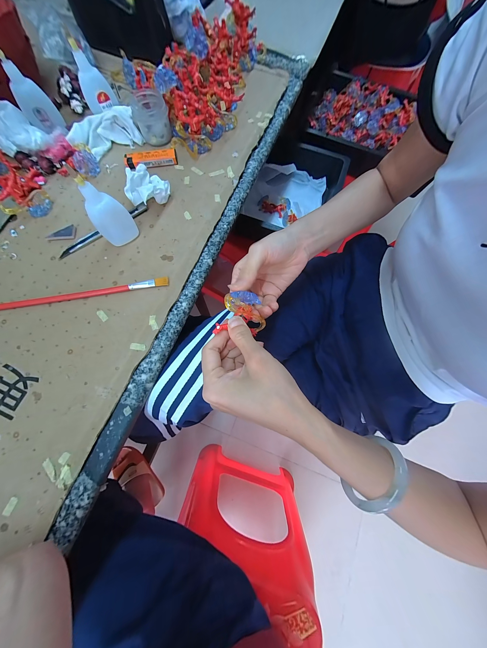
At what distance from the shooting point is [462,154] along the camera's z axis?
17.8cm

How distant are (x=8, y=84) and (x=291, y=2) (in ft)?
2.24

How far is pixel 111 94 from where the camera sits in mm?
343

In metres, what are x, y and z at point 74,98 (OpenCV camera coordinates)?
(-0.300, -0.401, 0.364)

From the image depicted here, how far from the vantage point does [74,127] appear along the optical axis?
1.091 feet

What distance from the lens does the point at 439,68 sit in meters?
0.18

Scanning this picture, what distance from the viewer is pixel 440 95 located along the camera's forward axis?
0.611 feet

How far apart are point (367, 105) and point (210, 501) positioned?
1271mm

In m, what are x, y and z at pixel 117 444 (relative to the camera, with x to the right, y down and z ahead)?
(-0.144, 0.137, 0.234)

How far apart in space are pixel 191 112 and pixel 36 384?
0.43 metres

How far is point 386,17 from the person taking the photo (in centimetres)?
82.9

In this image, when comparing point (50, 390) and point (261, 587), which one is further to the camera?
point (261, 587)

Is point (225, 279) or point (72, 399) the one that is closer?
point (72, 399)

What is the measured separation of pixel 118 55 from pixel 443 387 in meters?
0.85

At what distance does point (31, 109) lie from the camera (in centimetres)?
32.0

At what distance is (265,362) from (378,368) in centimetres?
23.4

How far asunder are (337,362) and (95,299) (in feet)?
1.20

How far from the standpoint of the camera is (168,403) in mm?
262

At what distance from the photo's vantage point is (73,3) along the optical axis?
1.357 feet

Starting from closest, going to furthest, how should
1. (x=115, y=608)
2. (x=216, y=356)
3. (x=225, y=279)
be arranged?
(x=216, y=356), (x=115, y=608), (x=225, y=279)

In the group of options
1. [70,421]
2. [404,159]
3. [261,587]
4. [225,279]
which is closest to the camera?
[70,421]

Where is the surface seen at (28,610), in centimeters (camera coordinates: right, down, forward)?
(-14.5, 19.3, 13.8)

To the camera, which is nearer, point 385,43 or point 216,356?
point 216,356
